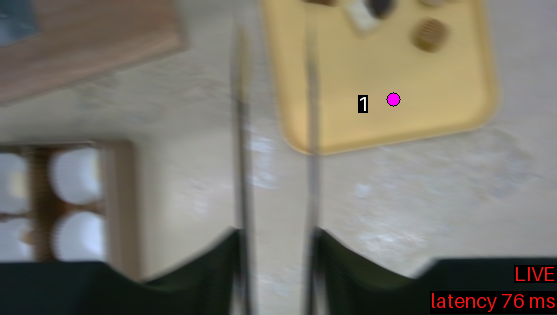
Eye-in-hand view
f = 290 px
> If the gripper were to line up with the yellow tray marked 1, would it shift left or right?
Right.
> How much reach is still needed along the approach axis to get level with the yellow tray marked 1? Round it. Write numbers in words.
Nineteen centimetres.
